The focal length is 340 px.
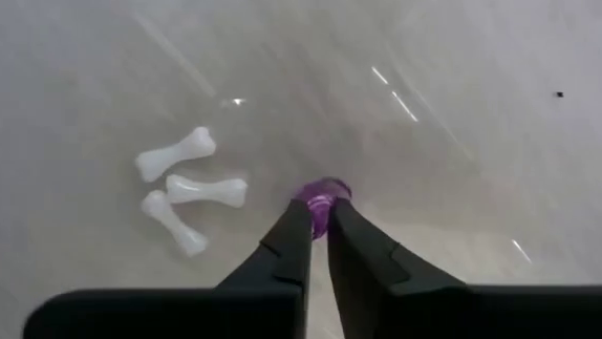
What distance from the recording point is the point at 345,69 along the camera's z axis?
4.23 inches

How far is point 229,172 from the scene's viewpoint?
0.369 ft

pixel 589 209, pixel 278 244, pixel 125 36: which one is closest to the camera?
pixel 278 244

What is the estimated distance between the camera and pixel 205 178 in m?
0.112

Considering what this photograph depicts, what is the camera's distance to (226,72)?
4.13 inches

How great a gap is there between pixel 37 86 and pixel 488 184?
0.151 metres

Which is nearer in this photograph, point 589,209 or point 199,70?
point 199,70

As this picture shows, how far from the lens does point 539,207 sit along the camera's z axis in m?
0.123

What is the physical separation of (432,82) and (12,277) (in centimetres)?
15.7

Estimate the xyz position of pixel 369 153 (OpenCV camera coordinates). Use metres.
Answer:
(0.023, -0.005, 0.114)

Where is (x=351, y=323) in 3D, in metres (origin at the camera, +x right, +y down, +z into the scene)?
(0.012, 0.037, 0.082)

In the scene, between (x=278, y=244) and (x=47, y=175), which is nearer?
(x=278, y=244)

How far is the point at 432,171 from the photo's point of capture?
11.8cm

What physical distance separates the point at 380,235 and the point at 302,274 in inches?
1.01

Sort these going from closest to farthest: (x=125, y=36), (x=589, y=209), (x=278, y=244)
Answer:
(x=278, y=244), (x=125, y=36), (x=589, y=209)

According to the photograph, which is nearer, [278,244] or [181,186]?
[278,244]

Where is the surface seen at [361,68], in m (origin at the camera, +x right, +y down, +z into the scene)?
(0.019, -0.032, 0.108)

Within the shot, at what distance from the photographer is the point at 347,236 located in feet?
0.268

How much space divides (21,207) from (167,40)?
7.4 centimetres

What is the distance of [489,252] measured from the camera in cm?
12.6

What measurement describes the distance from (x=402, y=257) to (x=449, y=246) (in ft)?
0.211

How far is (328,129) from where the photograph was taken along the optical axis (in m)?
0.111

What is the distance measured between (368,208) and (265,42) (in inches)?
2.54
